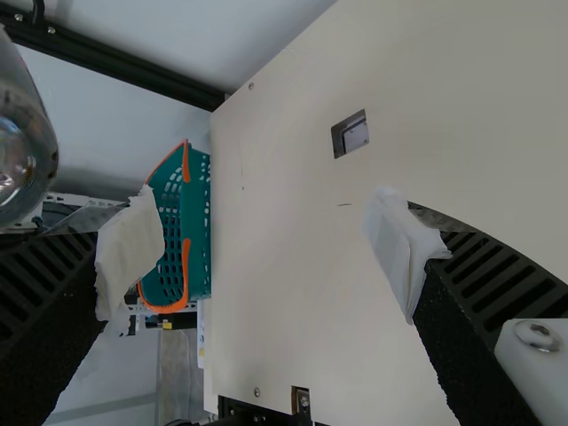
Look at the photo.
Prompt: Find the teal basket. Give the pixel, then the depth in centimetres.
Response: (200,231), 73.4cm

